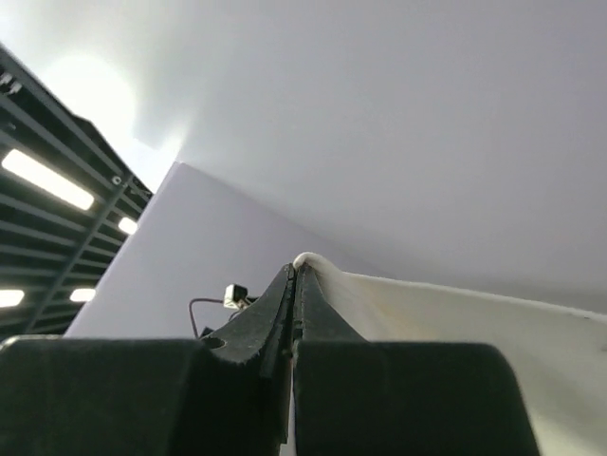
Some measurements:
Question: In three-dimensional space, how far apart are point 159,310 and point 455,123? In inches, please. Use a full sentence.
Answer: The Euclidean distance from point 159,310 to point 455,123 measures 33.3 inches.

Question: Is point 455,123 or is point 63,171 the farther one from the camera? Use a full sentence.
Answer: Of point 455,123 and point 63,171, the one sitting further away is point 63,171.

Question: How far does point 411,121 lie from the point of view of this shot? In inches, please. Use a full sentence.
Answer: From where the picture was taken, point 411,121 is about 15.1 inches away.

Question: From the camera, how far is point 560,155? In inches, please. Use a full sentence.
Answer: From the viewpoint of this photo, point 560,155 is 12.4 inches away.

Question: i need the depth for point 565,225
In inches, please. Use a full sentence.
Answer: Along the camera's viewing axis, point 565,225 is 15.9 inches out.

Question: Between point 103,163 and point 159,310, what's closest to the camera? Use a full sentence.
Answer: Measured from the camera, the closer of point 103,163 and point 159,310 is point 159,310.

